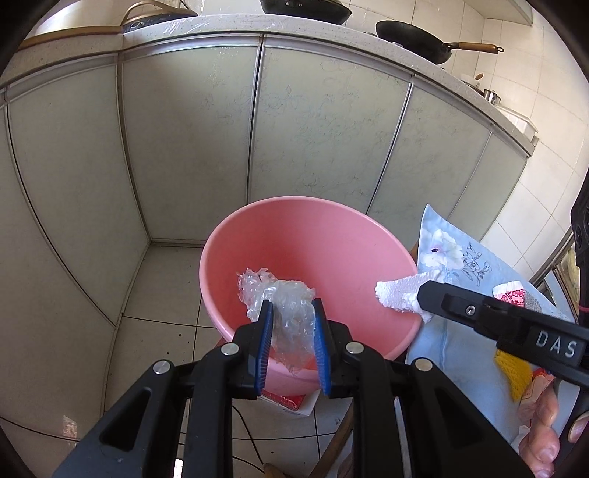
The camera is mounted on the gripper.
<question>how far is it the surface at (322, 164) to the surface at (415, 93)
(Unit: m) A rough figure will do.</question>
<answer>Roughly 0.35 m.</answer>
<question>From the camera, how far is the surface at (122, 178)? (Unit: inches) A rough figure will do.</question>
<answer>Maybe 20 in.</answer>
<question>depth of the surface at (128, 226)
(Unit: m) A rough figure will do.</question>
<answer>About 0.58 m.</answer>
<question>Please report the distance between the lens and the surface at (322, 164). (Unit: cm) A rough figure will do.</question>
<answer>Approximately 61 cm.</answer>
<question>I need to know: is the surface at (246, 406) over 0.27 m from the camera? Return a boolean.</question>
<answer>True</answer>
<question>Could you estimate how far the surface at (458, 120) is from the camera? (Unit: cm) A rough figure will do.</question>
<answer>It's about 48 cm away.</answer>
